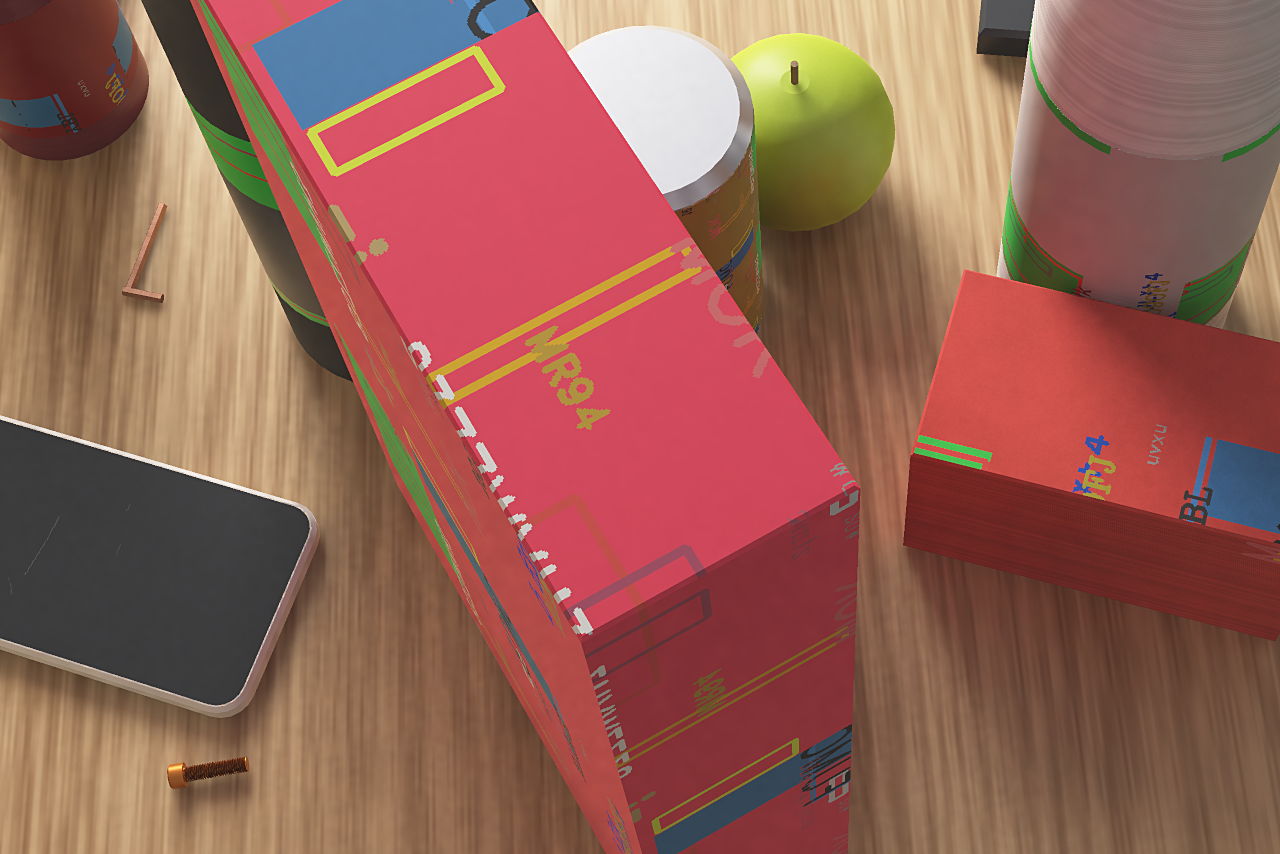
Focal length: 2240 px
Prompt: checking depth order, point (1045, 367) or the hex key seen at (142, 260) nearer the camera?
Response: Point (1045, 367).

Prompt: checking depth order, point (1235, 155) or the bolt seen at (203, 771) nearer the camera?
Response: Point (1235, 155).

Prompt: checking depth order, point (750, 785) or point (205, 536) nearer the camera?
Response: Point (750, 785).

Prompt: Would you say point (130, 492) lies more than 1 m from where the camera is?
Response: Nope.

